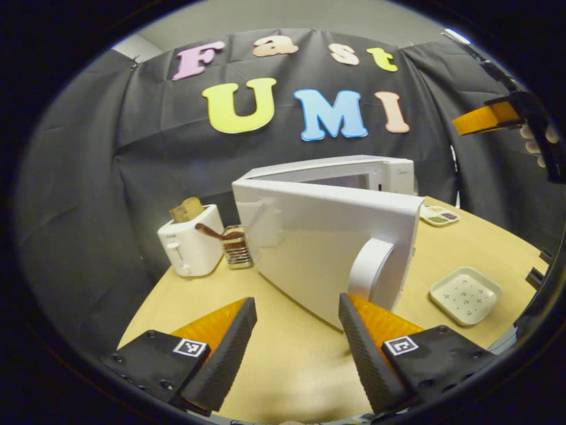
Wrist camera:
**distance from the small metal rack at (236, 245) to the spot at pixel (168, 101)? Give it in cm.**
86.0 cm

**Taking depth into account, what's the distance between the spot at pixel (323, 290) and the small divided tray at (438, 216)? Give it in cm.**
66.2 cm

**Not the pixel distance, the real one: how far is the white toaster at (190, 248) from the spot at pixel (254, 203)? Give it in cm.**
26.1 cm

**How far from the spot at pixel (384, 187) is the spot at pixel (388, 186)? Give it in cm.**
1.4 cm

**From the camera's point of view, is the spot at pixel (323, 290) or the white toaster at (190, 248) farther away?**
The white toaster at (190, 248)

